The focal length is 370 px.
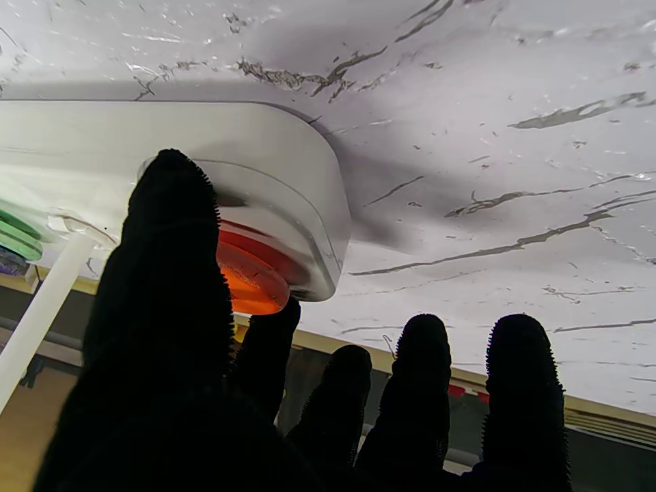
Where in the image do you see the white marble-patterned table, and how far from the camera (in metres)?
[536, 137], 0.099 metres

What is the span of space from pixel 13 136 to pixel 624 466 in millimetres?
762

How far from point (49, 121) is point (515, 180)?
150 mm

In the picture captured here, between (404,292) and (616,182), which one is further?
(404,292)

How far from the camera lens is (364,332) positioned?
321 mm

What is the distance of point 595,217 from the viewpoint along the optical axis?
0.119m

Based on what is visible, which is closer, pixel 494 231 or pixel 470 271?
pixel 494 231

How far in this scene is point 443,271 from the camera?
0.587ft

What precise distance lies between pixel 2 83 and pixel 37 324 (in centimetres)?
9.3

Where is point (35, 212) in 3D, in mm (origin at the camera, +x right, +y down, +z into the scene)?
(-122, -14, 150)

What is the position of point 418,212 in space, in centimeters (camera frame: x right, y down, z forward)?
(3.4, -1.2, 14.2)

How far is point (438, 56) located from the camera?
0.086 m

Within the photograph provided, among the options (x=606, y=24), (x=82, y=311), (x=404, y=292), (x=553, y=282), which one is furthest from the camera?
(x=82, y=311)

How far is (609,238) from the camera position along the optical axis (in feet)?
0.417

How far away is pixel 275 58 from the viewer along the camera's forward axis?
0.320 feet

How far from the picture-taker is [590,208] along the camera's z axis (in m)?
0.116

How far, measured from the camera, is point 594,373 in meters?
0.251

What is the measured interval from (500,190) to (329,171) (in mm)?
54
